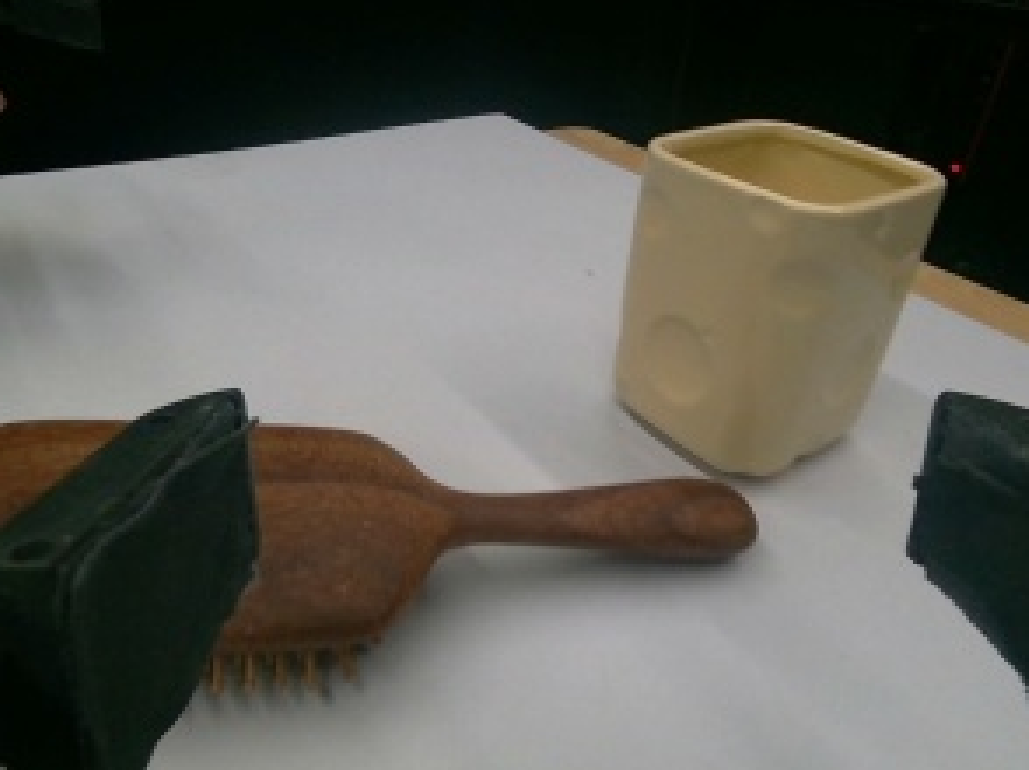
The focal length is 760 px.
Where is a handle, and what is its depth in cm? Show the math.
Pixel: (670, 519)
Edges: (456, 519), (754, 519)
Size in pixels = 754 - 456 = 298 px
Physical size: about 9.3 cm
Distance = focal length * physical size / size in pixels = 760 * 9.3 / 298 = 23.7 cm
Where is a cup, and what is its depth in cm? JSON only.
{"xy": [789, 211], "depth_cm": 22.0}
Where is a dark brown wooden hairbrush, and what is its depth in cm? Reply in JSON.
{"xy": [362, 519], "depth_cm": 20.1}
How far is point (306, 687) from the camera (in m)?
0.204
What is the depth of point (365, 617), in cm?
18.6
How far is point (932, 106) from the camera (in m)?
1.634
